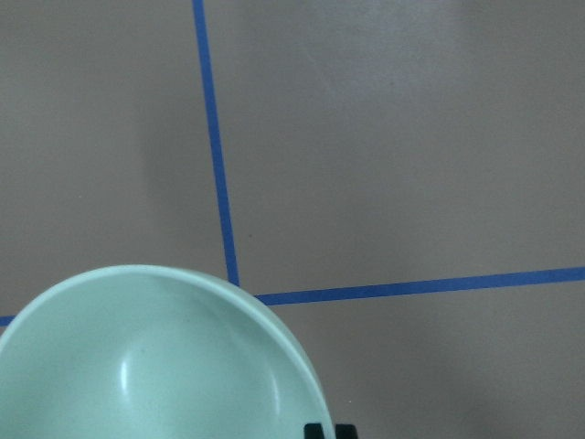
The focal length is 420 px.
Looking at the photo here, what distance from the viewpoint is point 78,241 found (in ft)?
1.314

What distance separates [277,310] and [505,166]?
218 mm

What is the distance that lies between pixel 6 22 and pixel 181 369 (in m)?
0.397

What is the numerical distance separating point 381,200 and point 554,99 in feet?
0.486

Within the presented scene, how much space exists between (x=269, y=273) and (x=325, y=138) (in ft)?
0.408

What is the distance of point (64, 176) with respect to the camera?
400 millimetres

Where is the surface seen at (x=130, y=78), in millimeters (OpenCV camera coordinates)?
(-147, -126, 381)

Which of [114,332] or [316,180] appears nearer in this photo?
[114,332]

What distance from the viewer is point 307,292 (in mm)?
359

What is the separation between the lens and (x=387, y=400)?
0.350 meters

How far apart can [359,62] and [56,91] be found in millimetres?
282

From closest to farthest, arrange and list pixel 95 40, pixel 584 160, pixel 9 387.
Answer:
1. pixel 9 387
2. pixel 584 160
3. pixel 95 40

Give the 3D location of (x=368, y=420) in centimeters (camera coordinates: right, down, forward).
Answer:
(6.4, 17.0, 35.4)

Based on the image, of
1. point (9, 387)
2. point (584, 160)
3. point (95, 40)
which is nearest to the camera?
point (9, 387)

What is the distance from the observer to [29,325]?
173 millimetres

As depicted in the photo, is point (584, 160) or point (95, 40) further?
point (95, 40)

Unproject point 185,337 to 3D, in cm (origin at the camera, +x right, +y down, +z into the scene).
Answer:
(-5.0, 5.5, 19.4)

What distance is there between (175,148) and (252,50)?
0.108 meters

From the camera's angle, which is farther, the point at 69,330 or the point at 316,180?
the point at 316,180

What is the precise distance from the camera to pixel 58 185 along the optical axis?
1.318 feet

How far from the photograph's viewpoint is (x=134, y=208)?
1.270 feet

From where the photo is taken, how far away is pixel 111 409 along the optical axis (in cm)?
19.2

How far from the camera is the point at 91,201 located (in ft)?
1.298
